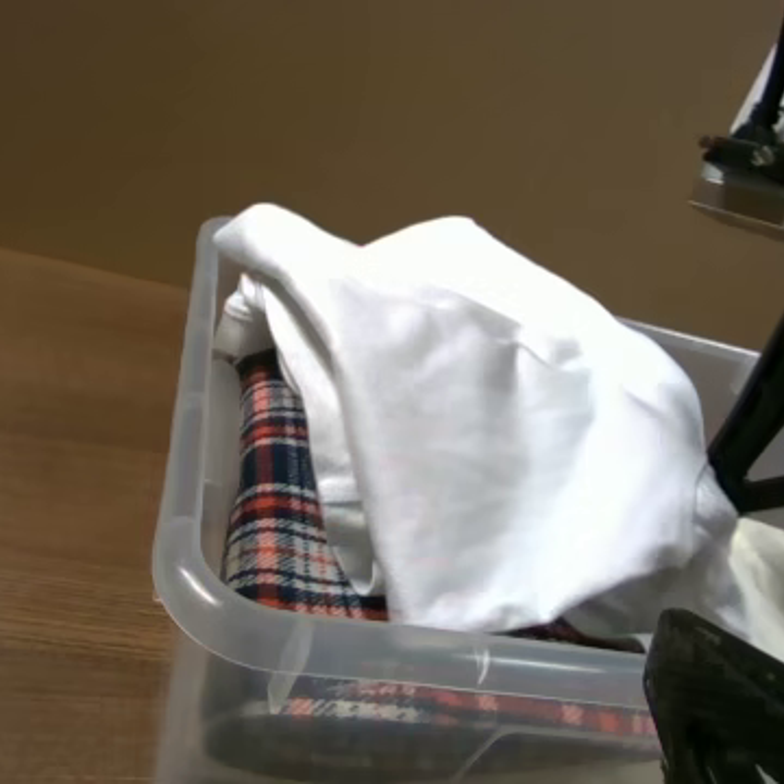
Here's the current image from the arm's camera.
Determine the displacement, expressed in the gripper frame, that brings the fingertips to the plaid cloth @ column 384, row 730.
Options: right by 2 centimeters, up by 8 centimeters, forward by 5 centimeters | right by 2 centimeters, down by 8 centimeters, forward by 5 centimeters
right by 2 centimeters, down by 8 centimeters, forward by 5 centimeters

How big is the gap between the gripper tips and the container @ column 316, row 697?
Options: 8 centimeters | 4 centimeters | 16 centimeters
8 centimeters

